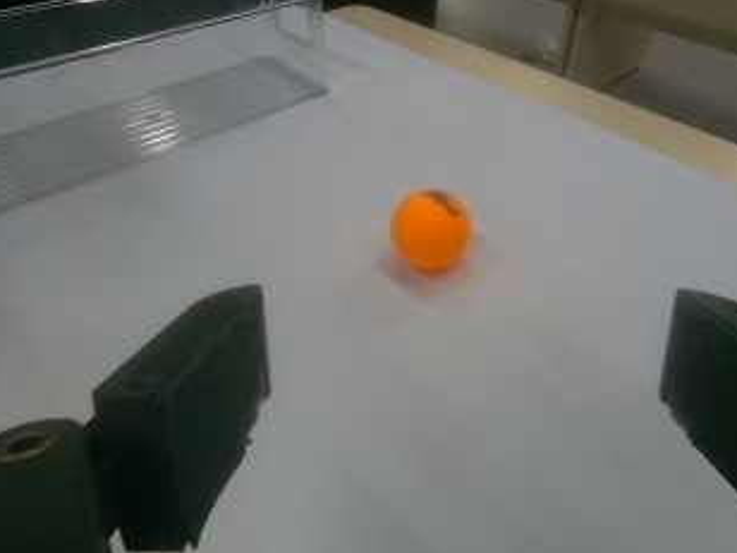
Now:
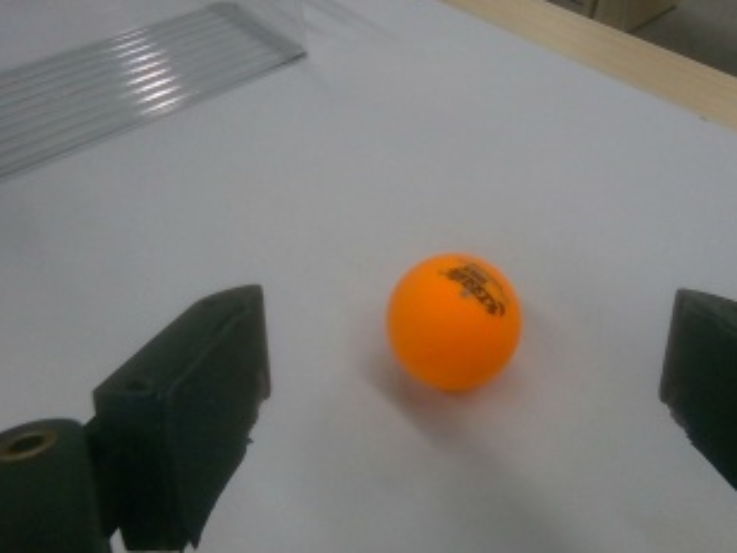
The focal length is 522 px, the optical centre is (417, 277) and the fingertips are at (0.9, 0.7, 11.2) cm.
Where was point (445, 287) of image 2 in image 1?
[424, 202]
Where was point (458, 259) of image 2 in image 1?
[431, 188]
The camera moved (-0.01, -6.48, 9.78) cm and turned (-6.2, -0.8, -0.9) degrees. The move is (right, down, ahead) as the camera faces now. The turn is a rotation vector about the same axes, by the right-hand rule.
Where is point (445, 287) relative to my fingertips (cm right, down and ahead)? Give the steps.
In image 1: (424, 202)
Lens distortion: small
With the camera's turn undone = (424, 202) rotated by (6.2, 0.8, 0.9) degrees = (433, 143)
Parallax in y = 143 - 287 = -144 px
Pixels from centre = 143 - 277 = -134 px
Depth = (focal length · move down - pixels from centre · move ahead) / parallax = (522 · (-6.48) - (-134) · 9.78) / (-144) = (-3382.56 - (-1310.52)) / (-144) = -2072.04 / (-144) = 14.4 cm
Right of the camera = (x - centre x) · depth / focal length = (445 - 417) · 14.4 / 522 = 0.8 cm
Down from the camera = (y - centre y) · depth / focal length = (287 - 277) · 14.4 / 522 = 0.3 cm
Offset = (right, down, depth) - fingertips = (0.8, 0.3, 14.4) - (0.9, 0.7, 11.2) = (-0.1, -0.4, 3.2) cm
Is that point where the fingertips would close? no
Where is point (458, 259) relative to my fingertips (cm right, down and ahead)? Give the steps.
In image 1: (431, 188)
Lens distortion: small
With the camera's turn undone = (431, 188) rotated by (6.2, 0.8, 0.9) degrees = (441, 129)
Parallax in y = 129 - 259 = -130 px
Pixels from centre = 129 - 277 = -148 px
Depth = (focal length · move down - pixels from centre · move ahead) / parallax = (522 · (-6.48) - (-148) · 9.78) / (-130) = (-3382.56 - (-1447.44)) / (-130) = -1935.12 / (-130) = 14.9 cm
Right of the camera = (x - centre x) · depth / focal length = (458 - 417) · 14.9 / 522 = 1.2 cm
Down from the camera = (y - centre y) · depth / focal length = (259 - 277) · 14.9 / 522 = -0.5 cm
Offset = (right, down, depth) - fingertips = (1.2, -0.5, 14.9) - (0.9, 0.7, 11.2) = (0.3, -1.2, 3.7) cm
Is that point where the fingertips would close? no
